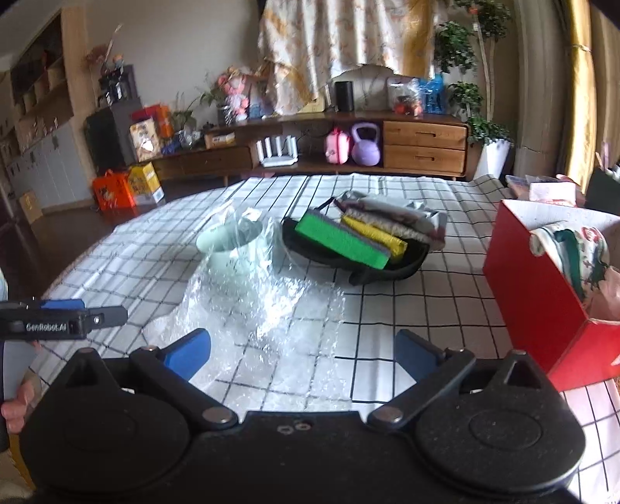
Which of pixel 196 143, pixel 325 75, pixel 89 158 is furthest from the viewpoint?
pixel 89 158

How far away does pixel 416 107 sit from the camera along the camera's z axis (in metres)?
1.461

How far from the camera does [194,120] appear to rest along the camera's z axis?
6.643ft

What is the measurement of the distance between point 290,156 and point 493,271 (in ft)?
5.723

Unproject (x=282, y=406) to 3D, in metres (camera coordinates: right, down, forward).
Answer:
(-0.020, 0.127, 0.237)

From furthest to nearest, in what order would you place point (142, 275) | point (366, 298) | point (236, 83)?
point (236, 83), point (142, 275), point (366, 298)

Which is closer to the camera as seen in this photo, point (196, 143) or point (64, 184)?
point (196, 143)

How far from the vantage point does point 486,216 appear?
17.87 inches

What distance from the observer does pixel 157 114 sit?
1951mm

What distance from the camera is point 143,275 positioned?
1.403ft

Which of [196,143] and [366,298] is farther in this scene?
[196,143]

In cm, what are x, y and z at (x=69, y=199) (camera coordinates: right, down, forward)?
(-271.5, -74.6, 244.7)

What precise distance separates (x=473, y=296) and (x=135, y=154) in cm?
249.5

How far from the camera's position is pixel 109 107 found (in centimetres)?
170.0

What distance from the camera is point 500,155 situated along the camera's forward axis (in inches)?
54.15

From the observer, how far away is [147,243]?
1.684 ft

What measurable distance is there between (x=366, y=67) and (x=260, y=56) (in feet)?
2.285

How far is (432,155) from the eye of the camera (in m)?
1.491

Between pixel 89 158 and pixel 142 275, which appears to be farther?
pixel 89 158

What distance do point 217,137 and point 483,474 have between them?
2.075 m

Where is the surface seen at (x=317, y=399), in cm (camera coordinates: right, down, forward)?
(1.1, 12.1, 23.8)

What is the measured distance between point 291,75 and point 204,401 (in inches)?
77.80

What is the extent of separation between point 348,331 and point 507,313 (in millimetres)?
191
